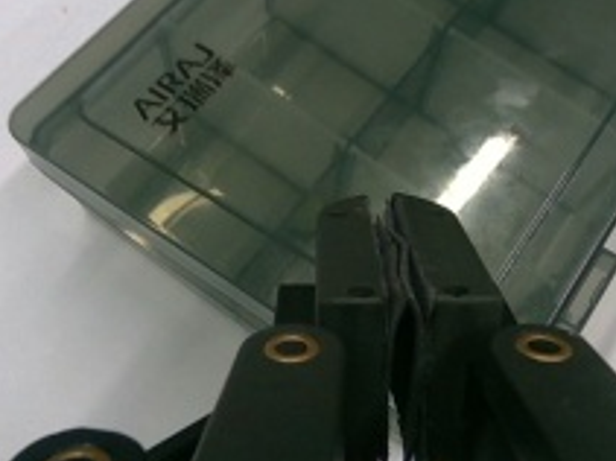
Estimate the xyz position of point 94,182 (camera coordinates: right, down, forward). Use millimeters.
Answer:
(-51, -11, 155)

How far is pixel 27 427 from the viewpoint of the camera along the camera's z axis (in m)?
0.174

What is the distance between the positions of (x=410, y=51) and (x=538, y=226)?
0.207ft

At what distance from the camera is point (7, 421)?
17.4 centimetres

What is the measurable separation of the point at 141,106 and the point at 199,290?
5.6cm

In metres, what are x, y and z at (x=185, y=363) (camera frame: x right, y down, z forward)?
(-0.035, 0.039, 0.182)

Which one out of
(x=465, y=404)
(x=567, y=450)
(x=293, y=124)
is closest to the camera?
(x=567, y=450)

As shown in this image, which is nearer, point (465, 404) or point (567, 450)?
point (567, 450)

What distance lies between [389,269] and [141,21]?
0.111 metres

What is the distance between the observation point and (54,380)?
0.179 m

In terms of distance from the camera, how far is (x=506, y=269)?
15.1 centimetres

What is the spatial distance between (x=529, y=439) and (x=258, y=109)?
0.397 ft

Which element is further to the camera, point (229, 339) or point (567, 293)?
point (229, 339)

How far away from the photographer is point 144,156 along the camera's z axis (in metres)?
0.158

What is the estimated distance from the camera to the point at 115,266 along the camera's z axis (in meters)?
0.193

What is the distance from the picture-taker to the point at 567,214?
0.500 ft

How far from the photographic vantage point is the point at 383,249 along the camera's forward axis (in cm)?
10.7
